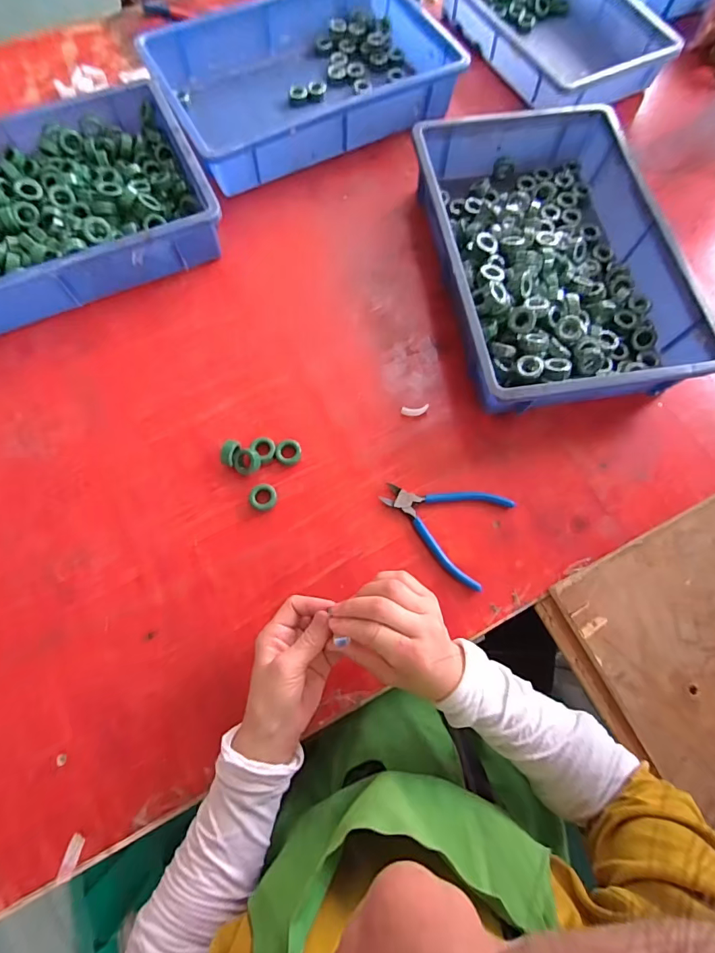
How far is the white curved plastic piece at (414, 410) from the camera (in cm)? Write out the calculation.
Opposite edges: (400, 412), (429, 409)
Physical size ≈ 3.7 cm
Size in pixels = sqrt((429 - 400)^2 + (412 - 409)^2) = 29 px
Focal length ≈ 430 px
Depth = focal length * physical size / size in pixels = 430 * 3.7 / 29 = 54.9 cm
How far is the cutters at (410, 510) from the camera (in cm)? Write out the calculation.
Opposite edges: (389, 485), (481, 591)
Physical size ≈ 16.5 cm
Size in pixels = sqrt((481 - 389)^2 + (591 - 485)^2) = 140 px
Depth = focal length * physical size / size in pixels = 430 * 16.5 / 140 = 50.7 cm
